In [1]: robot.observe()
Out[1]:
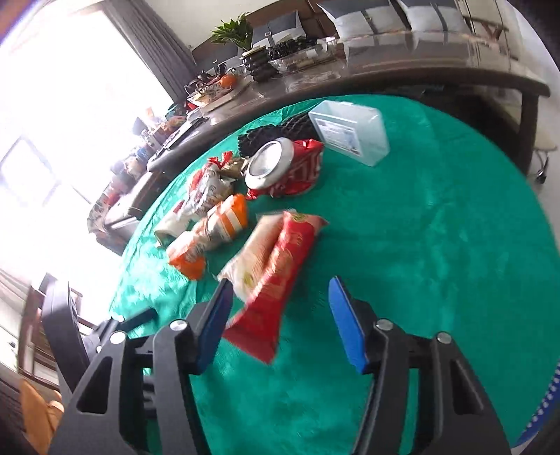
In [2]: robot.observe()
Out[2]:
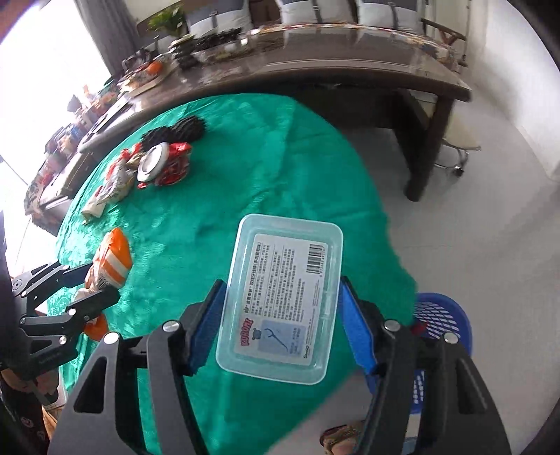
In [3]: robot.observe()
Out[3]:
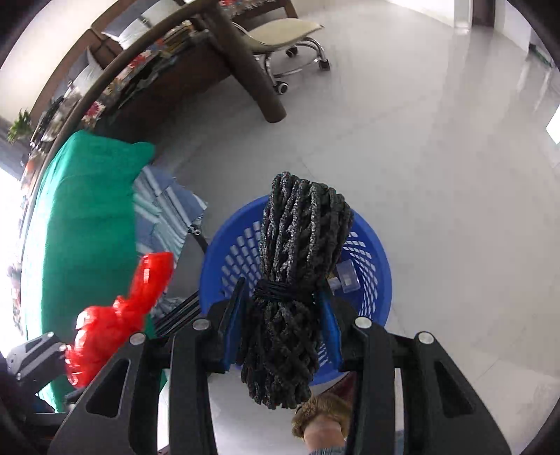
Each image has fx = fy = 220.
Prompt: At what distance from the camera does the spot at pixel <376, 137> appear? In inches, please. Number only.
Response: 20.8

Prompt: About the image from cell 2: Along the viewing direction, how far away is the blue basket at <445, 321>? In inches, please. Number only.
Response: 14.1

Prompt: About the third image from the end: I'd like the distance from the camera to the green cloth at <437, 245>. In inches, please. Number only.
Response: 5.1

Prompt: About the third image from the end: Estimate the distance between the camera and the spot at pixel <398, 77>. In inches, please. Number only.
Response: 10.9

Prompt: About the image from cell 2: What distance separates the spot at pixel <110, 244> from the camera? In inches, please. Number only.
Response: 5.6

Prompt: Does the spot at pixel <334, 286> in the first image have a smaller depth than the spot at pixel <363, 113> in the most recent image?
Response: Yes

